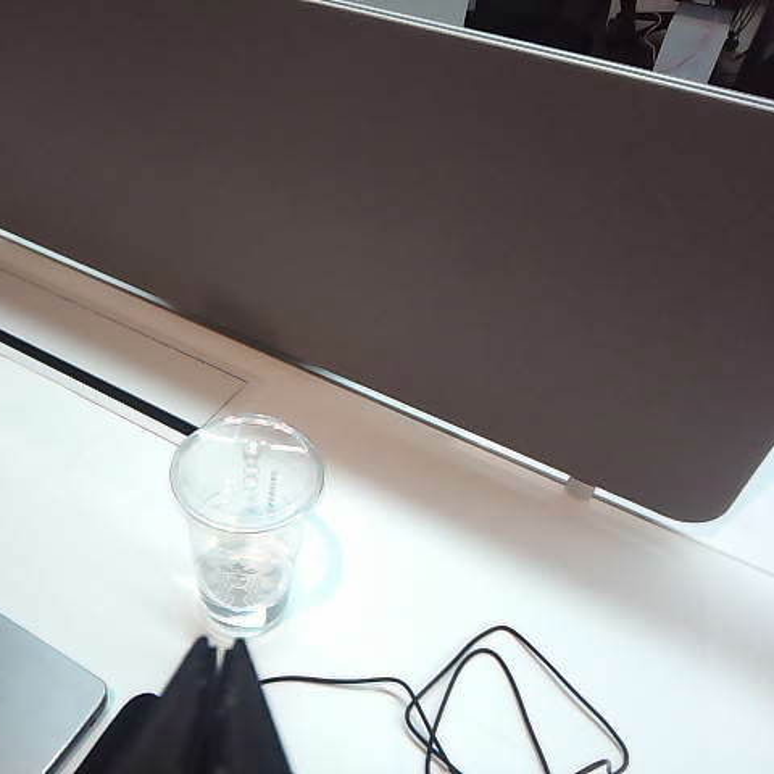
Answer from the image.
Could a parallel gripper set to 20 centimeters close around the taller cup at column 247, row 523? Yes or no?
Yes

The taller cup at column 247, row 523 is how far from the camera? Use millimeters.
428 millimeters or so.

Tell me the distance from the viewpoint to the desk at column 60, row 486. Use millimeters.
Close to 626 millimeters.

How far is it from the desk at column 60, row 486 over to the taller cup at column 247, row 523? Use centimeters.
The distance is about 26.2 centimeters.

